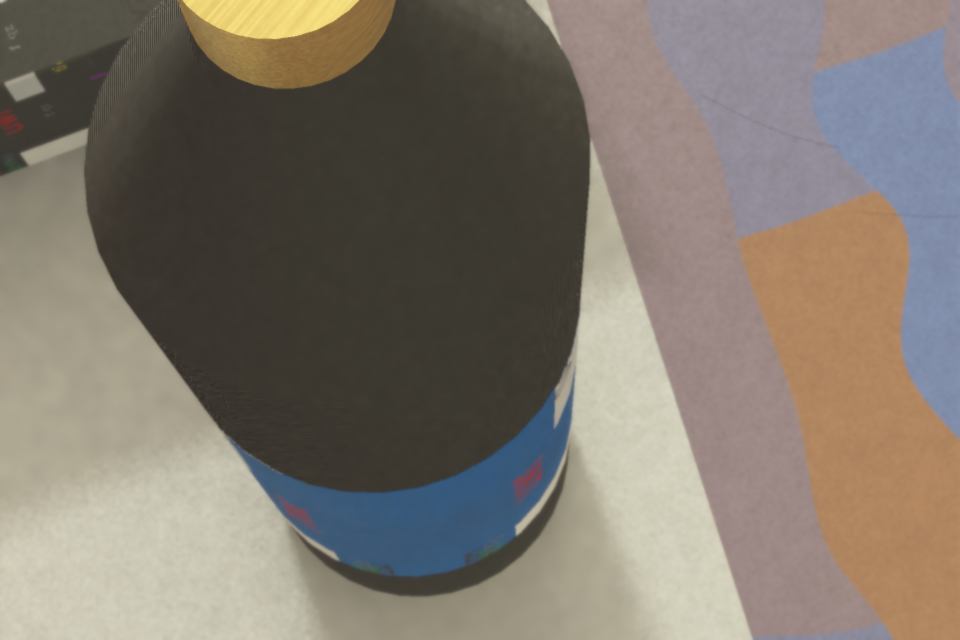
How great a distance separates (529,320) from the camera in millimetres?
310

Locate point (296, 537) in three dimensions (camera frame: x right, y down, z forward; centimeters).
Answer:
(-5.4, 6.3, 53.1)

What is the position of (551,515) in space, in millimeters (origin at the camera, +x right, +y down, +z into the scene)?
(21, 57, 529)

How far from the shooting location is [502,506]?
1.435 feet

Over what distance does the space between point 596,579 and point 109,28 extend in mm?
211

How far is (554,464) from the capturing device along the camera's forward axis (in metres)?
0.462

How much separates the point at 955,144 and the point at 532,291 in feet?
0.968

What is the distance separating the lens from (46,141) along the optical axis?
556 mm

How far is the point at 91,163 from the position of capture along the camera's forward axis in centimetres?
31.1

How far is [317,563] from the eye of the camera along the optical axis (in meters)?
0.529

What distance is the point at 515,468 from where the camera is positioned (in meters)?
0.408

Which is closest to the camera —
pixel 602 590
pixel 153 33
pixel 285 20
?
pixel 285 20

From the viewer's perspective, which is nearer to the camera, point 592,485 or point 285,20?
point 285,20

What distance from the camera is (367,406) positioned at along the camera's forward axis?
30.7 cm

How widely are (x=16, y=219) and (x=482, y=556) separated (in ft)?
0.618

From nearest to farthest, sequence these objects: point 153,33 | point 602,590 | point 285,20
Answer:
point 285,20
point 153,33
point 602,590

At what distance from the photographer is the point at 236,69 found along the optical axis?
9.78 inches

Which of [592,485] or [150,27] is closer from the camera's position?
[150,27]

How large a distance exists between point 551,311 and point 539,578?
0.217 m

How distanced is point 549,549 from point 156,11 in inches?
10.34

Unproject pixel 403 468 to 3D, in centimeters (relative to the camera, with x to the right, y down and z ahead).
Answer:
(-1.5, 2.9, 35.7)

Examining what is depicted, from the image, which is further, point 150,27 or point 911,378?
point 911,378

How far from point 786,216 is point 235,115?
32.0 centimetres
